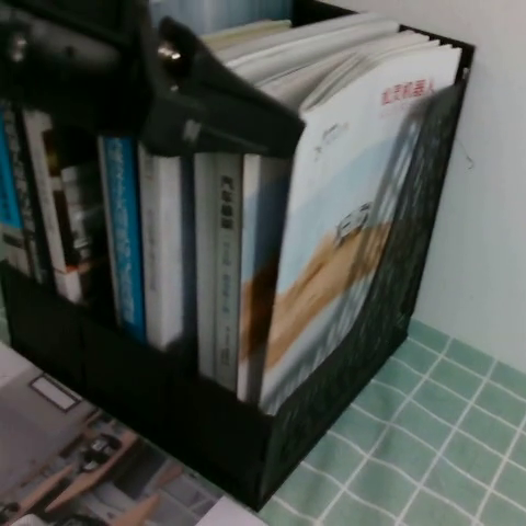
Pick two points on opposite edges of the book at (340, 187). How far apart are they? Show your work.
True size ~ 21.9 cm
Edges: (263, 378), (396, 51)
Size in pixels = sqrt((396 - 263)**2 + (378 - 51)**2) = 353 px
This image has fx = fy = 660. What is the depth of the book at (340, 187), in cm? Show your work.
Distance = focal length * true size / size in pixels = 660 * 21.9 / 353 = 40.9 cm
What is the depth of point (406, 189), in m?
0.474
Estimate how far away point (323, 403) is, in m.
0.520
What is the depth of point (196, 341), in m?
0.462
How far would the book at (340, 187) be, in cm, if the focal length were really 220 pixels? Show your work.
Distance = focal length * true size / size in pixels = 220 * 21.9 / 353 = 13.6 cm
